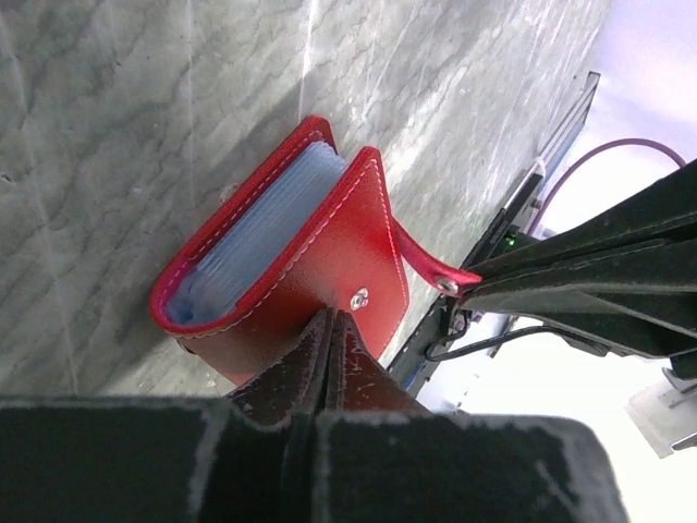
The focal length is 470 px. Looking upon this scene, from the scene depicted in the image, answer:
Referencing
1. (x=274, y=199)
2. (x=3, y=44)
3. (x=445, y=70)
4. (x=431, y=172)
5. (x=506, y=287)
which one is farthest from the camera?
(x=431, y=172)

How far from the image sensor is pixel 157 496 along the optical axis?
1.19 inches

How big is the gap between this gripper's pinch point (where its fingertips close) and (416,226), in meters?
0.125

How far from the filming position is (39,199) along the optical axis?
8.7cm

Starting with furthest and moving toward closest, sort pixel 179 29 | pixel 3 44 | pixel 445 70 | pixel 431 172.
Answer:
pixel 431 172 > pixel 445 70 > pixel 179 29 > pixel 3 44

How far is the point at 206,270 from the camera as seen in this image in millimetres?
123

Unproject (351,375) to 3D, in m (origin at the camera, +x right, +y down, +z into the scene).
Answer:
(0.001, 0.022, 0.091)

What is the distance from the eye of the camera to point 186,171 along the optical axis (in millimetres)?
113

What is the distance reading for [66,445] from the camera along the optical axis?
1.27 inches

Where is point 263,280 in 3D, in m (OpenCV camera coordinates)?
(-0.020, 0.005, 0.113)

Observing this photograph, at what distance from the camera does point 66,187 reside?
91 mm

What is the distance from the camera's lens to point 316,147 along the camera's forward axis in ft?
0.464

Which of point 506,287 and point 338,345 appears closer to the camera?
point 338,345

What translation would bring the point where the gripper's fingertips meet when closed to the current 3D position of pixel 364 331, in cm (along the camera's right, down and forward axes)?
(1.0, 0.8, 3.1)

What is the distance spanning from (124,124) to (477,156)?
0.245 meters

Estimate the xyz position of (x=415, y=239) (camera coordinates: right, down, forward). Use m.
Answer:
(0.038, -0.013, 0.269)

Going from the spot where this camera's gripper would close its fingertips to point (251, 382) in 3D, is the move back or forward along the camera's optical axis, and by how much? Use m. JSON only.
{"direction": "back", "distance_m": 0.060}

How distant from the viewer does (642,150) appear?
0.598 metres

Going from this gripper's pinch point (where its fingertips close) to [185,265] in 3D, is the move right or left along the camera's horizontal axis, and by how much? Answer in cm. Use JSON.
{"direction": "left", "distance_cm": 3.8}

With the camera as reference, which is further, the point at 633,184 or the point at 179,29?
the point at 633,184

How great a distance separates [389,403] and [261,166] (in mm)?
81

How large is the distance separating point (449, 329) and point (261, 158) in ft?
1.031

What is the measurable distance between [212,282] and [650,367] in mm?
1075

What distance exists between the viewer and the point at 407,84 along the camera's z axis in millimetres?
184

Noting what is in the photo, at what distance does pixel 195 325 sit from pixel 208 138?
46mm

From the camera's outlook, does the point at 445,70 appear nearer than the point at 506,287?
No

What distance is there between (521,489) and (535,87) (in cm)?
36.9
